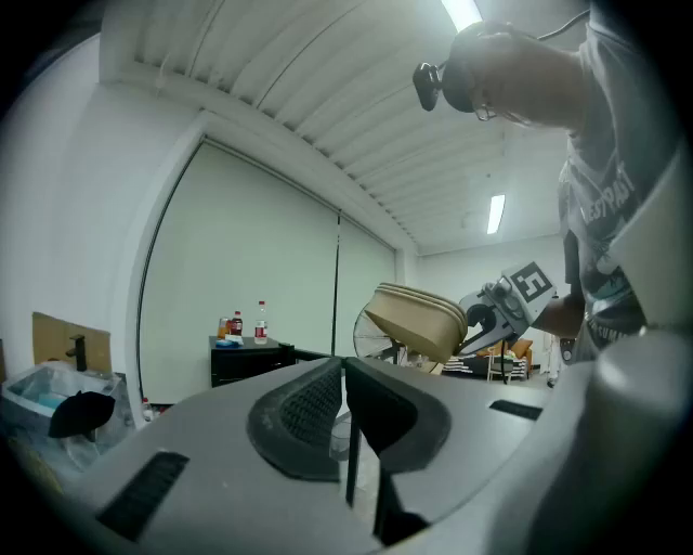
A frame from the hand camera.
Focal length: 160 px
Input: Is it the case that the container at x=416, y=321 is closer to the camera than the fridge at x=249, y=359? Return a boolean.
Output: True
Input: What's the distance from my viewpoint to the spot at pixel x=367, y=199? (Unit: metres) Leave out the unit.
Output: 2.16
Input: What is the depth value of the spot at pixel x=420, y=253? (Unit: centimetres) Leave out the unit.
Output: 370
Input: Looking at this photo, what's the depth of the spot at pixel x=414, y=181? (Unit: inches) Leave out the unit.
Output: 73
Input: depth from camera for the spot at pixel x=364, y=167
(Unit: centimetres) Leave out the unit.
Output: 172
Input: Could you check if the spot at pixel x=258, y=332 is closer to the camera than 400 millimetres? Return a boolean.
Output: False
